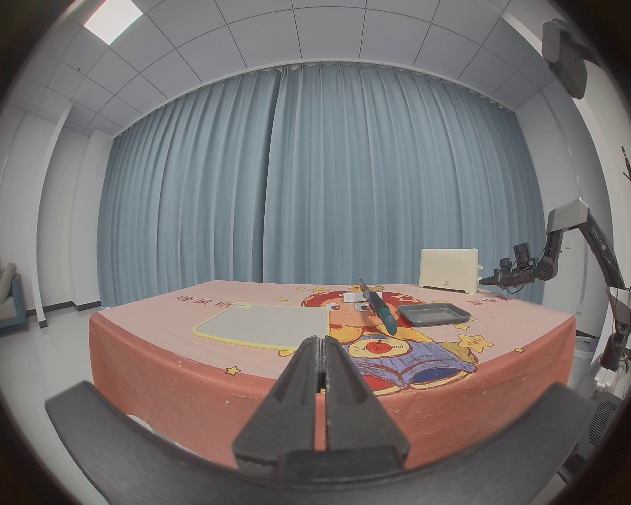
- What depth does the camera see point (x=388, y=120) at? [centimetres] Just the number.
= 111.4
- I want the one farther from the camera, point (x=373, y=297) or point (x=282, y=139).
= point (x=282, y=139)
- Depth estimate for point (x=297, y=215), please. [centimetres] Just the number.
= 118.8
- What depth does the camera see point (x=393, y=205) at? [centimetres] Just the number.
= 114.3
- Report the point-to-point distance between point (x=373, y=297) and point (x=393, y=205). [centimetres] Just the number.
= 100.6
- Does point (x=347, y=185) sit beyond the 200 centimeters mark from the camera? True or false?
= false
